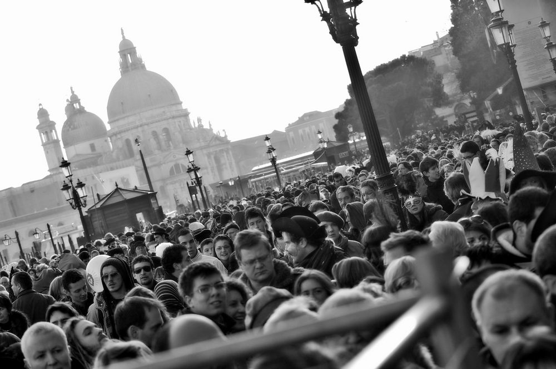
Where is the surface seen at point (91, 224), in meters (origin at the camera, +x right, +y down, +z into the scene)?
(-9.90, 2.12, 41.41)

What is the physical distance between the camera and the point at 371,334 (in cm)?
132

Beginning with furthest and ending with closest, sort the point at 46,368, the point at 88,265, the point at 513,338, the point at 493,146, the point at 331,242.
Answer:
the point at 493,146 → the point at 88,265 → the point at 331,242 → the point at 46,368 → the point at 513,338

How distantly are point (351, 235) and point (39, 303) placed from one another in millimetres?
3534

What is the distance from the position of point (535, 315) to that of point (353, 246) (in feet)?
15.9

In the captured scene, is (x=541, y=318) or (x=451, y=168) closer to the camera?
(x=541, y=318)

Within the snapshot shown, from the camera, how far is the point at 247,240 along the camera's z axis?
5.45 m

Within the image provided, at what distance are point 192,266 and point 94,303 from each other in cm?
268

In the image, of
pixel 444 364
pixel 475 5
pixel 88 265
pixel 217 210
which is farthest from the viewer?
pixel 475 5

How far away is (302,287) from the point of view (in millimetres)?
4508

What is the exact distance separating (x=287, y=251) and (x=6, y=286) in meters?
8.74

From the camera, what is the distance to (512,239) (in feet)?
14.3

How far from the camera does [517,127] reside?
26.3 ft

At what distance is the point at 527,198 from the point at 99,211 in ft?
119

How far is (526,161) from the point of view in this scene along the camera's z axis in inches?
299

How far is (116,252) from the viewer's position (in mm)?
10625

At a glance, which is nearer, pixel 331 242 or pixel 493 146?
pixel 331 242

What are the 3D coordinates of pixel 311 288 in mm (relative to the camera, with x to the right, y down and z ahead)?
(189, 593, 4453)

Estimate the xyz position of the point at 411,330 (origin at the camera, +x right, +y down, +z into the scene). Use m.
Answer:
(0.19, 0.21, 1.13)

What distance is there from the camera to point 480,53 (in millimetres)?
62031

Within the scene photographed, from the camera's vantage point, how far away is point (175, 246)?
7.38 meters

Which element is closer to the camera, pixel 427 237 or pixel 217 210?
pixel 427 237

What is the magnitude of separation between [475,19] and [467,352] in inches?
2564
